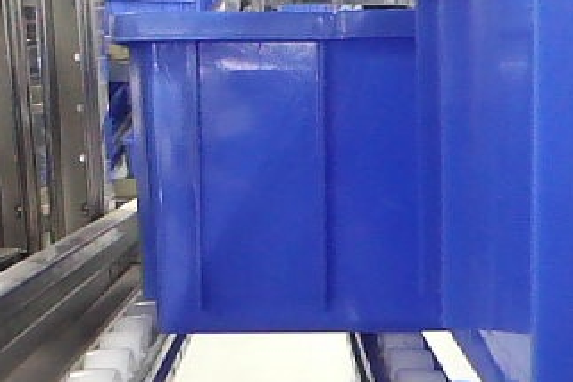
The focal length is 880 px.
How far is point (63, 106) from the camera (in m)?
0.893
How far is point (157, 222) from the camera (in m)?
0.494
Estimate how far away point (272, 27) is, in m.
0.466
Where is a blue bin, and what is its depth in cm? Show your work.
Location: (284, 143)
Endpoints: (271, 14), (284, 329)
Apparent size = sqrt((284 - 271)^2 + (329 - 14)^2) = 315 px
True size: about 17.3 cm
Depth = focal length * true size / apparent size = 880 * 17.3 / 315 = 48.3 cm
